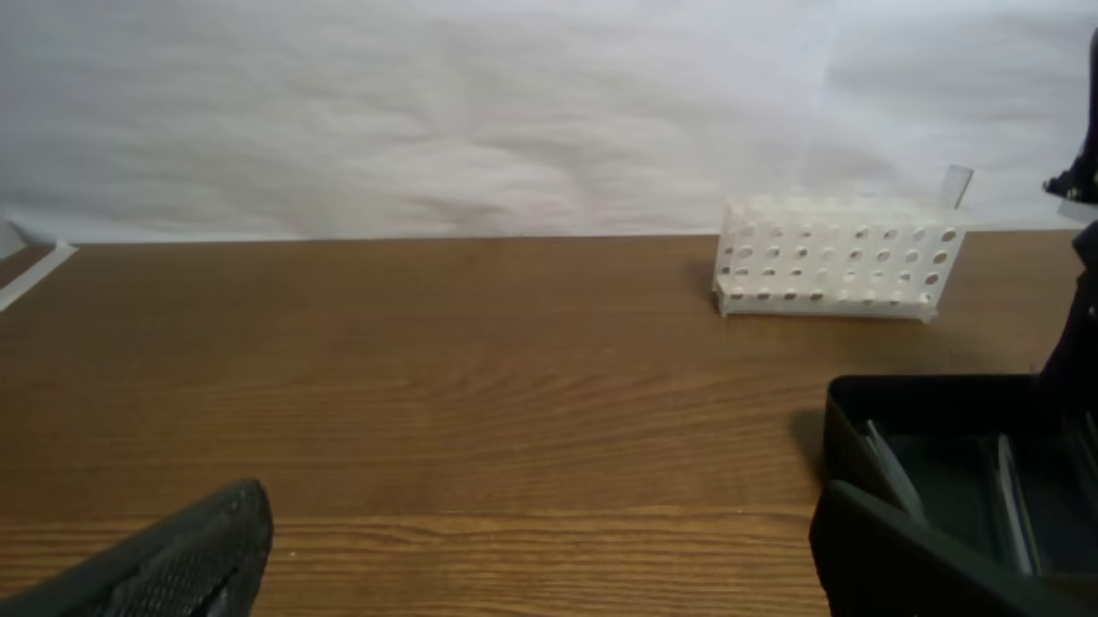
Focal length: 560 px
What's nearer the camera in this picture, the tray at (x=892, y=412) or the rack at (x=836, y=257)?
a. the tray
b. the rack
a. the tray
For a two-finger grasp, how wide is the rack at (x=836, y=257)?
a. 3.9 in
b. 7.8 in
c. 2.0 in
a. 3.9 in
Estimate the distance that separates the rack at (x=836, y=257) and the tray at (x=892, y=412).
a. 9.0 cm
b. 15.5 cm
b. 15.5 cm
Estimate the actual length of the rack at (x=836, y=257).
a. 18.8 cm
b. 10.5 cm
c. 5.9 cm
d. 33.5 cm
a. 18.8 cm
